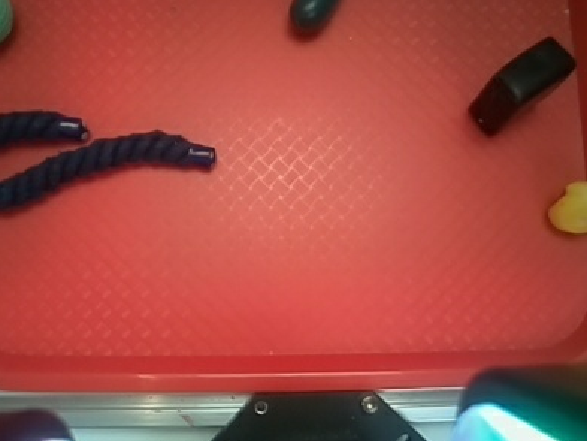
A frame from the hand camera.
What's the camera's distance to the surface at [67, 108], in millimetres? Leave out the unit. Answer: 293
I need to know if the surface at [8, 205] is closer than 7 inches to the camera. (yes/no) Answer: no
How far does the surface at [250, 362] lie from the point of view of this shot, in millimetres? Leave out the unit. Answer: 271
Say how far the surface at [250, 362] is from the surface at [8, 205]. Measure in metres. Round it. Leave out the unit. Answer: 0.16
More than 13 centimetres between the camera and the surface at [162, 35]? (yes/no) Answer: yes
